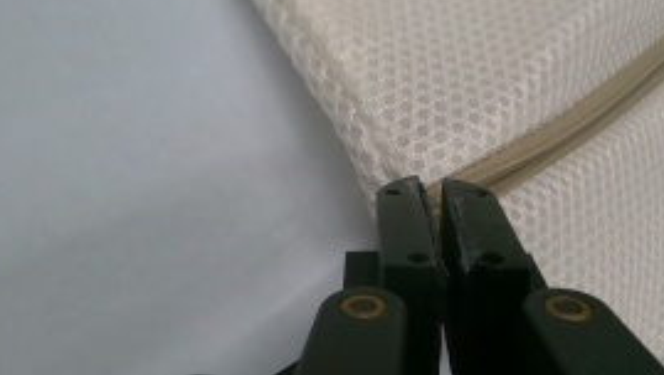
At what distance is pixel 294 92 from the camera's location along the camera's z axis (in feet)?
0.533

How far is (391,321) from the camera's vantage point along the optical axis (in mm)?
71

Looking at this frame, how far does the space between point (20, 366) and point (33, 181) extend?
1.66 inches

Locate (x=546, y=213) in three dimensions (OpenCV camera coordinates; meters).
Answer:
(0.066, 0.008, 0.158)

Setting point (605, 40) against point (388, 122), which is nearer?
point (388, 122)

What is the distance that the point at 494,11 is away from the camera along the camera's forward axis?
183mm

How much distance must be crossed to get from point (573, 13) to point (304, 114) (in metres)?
0.106

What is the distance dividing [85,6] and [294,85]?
0.058 m

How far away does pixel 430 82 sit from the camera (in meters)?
0.162

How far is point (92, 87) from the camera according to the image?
14.3 cm

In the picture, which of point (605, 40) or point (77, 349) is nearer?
point (77, 349)

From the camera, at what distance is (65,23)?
0.476 feet

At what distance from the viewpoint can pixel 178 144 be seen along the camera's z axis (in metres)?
0.146

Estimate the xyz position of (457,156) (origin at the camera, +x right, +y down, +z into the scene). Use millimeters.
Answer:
(36, -9, 149)

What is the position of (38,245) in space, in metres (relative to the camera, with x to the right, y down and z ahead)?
(-0.067, 0.014, 0.128)

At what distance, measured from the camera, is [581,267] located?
16.0cm

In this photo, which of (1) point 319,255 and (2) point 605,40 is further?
(2) point 605,40

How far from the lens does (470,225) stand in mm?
89

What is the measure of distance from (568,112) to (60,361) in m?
0.166

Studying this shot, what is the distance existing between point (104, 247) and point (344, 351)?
87 mm
